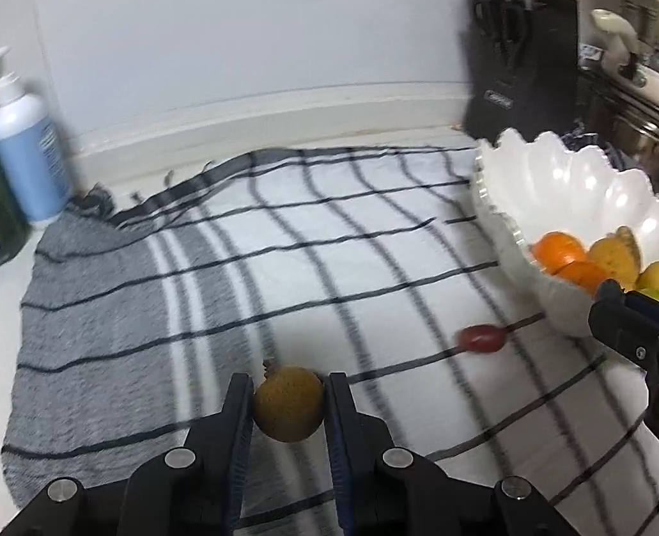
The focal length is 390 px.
The point at (231, 265) farther than the point at (521, 458) by? A rough figure will do.

about 4 inches

Depth reading at the point at (287, 410)? A rough figure will do.

about 4 inches

Would you say the point at (131, 258) sits under 7.3 inches away from the camera?

nope

In this image, is the point at (187, 350) over 4.8 inches away from the camera?

yep

Can you tell me whether the point at (248, 354) or the point at (208, 153) is closer to the camera?

the point at (248, 354)

